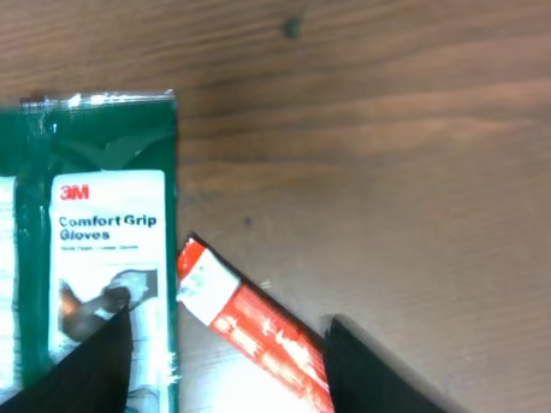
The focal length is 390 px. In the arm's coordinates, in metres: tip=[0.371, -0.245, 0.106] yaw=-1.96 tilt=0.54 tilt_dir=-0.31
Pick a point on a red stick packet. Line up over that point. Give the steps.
Red stick packet: pixel (227, 304)
Where the gripper would land: (231, 277)
Error right in the picture: about -0.002 m
Error up in the picture: about -0.014 m
Picture right, in the arm's axes = (cos(yaw), sin(yaw)) = (cos(-1.96), sin(-1.96)) = (-0.379, -0.925)
Picture up, in the arm's axes = (-sin(yaw), cos(yaw)) = (0.925, -0.379)
Move = error right * picture right + error up * picture up = -0.002 * (-0.379, -0.925) + (-0.014) * (0.925, -0.379) = (-0.012, 0.007) m
New position = tip + move = (0.371, -0.245) + (-0.012, 0.007) = (0.359, -0.238) m
Distance to move = sqrt((-0.012)^2 + 0.007^2) = 0.014 m
Lined up to begin with (within 0.02 m)? 0.014 < 0.02, so yes
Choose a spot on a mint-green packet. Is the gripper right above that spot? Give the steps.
Mint-green packet: pixel (54, 189)
Where the gripper would land: (231, 277)
Error right in the picture: about -0.094 m
Error up in the picture: about 0.046 m
Picture right, in the arm's axes = (cos(yaw), sin(yaw)) = (cos(-1.96), sin(-1.96)) = (-0.379, -0.925)
Picture up, in the arm's axes = (-sin(yaw), cos(yaw)) = (0.925, -0.379)
Move = error right * picture right + error up * picture up = -0.094 * (-0.379, -0.925) + 0.046 * (0.925, -0.379) = (0.078, 0.070) m
New position = tip + move = (0.371, -0.245) + (0.078, 0.070) = (0.449, -0.175) m
Distance to move = sqrt(0.078^2 + 0.070^2) = 0.105 m
Lined up (within 0.02 m)? 0.105 >= 0.02, so no
